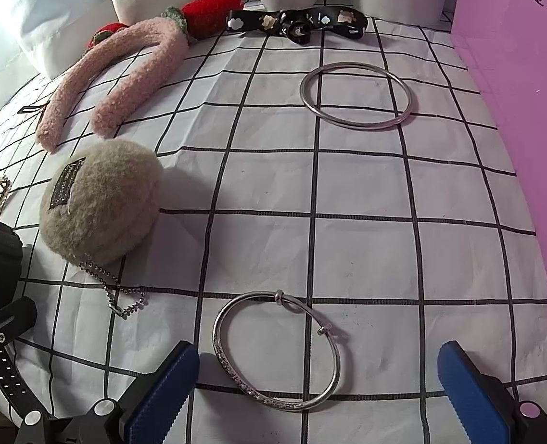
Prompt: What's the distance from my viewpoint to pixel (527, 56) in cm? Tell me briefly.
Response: About 9.0 centimetres.

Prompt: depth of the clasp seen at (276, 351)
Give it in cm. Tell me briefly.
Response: Depth: 10.4 centimetres.

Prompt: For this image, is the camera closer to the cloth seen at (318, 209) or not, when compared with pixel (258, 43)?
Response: Yes.

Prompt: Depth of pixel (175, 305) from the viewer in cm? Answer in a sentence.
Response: That's 11.7 centimetres.

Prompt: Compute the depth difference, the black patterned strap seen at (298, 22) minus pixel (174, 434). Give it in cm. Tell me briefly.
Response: Around 10.0 centimetres deeper.

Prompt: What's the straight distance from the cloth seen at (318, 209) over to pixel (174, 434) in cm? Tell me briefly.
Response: Just about 11.3 centimetres.

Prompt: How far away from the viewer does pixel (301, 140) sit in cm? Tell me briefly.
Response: Somewhere near 15.2 centimetres.

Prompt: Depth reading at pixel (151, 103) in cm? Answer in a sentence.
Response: I'd say 19.1 centimetres.

